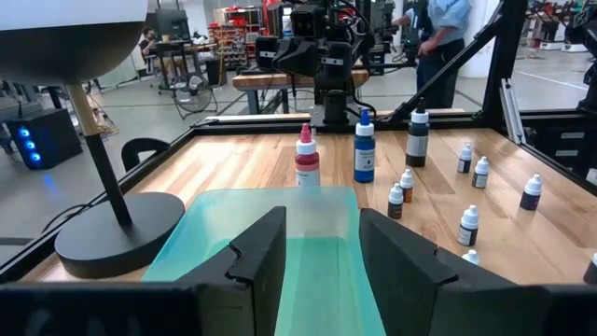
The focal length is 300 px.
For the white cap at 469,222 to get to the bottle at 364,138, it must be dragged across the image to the left.
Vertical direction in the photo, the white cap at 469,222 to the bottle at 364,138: up.
